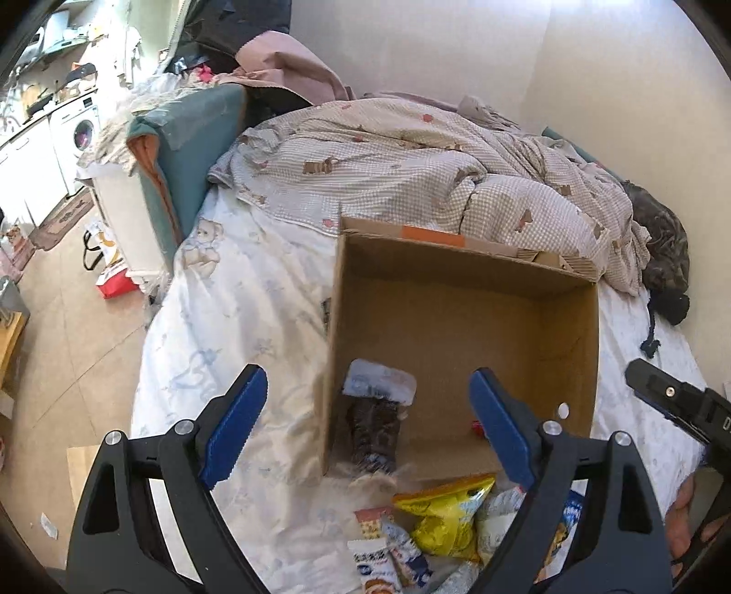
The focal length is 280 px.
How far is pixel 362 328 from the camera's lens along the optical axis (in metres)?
0.293

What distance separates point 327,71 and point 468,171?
67.4 cm

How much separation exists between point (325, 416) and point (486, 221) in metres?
0.416

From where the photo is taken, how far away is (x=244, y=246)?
16.33 inches

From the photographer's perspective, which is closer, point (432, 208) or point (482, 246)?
point (482, 246)

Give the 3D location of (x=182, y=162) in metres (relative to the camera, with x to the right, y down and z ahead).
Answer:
(-0.296, -0.209, 0.344)

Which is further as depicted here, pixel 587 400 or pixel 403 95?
pixel 403 95

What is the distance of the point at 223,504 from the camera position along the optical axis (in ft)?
0.593

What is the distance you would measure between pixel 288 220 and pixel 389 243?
317 mm

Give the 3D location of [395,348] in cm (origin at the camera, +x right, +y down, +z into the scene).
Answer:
(3.0, 5.8, 29.3)

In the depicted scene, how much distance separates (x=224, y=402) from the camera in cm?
7.8

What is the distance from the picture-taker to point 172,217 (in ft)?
1.217

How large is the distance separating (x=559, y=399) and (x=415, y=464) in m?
0.207

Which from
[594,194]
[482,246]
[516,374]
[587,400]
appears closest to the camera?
[587,400]

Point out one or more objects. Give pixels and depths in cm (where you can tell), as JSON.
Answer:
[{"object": "red bag", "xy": [114, 283]}, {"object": "crumpled checked duvet", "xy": [411, 165], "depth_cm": 50.0}, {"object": "open cardboard box", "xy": [480, 274], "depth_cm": 26.4}, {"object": "teal cushion", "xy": [192, 151], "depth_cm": 37.2}, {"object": "yellow bag", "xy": [448, 512], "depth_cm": 16.8}, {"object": "dark garment", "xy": [663, 256]}]

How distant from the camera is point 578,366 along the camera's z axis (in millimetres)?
247

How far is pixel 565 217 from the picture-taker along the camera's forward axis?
409 millimetres

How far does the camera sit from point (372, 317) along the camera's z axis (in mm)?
296
